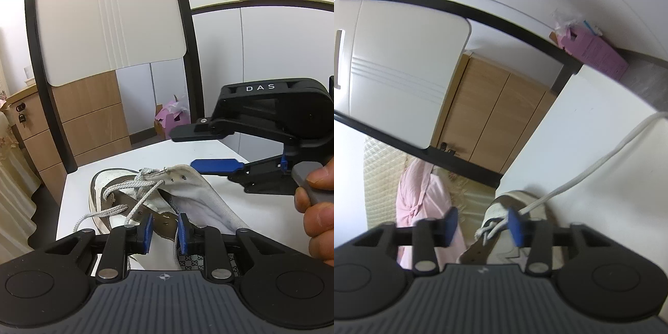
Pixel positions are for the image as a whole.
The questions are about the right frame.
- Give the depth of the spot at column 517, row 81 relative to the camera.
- Around 0.615 m.
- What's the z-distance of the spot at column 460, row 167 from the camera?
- Roughly 0.441 m.
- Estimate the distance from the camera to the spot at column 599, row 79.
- I'd estimate 0.216 m.
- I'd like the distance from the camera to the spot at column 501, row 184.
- It's roughly 0.445 m from the lens.
